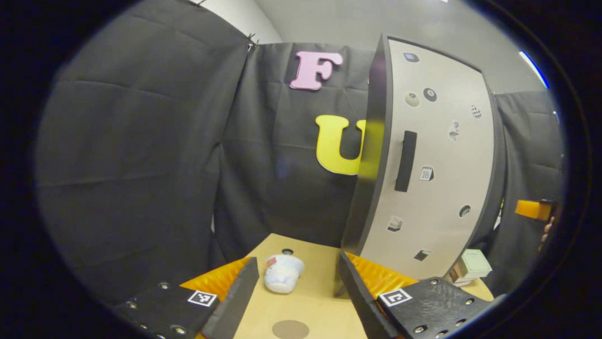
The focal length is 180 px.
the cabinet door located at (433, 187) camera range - 38.1 centimetres.
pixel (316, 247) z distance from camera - 89.4 centimetres.
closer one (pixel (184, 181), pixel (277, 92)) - Pixel (184, 181).
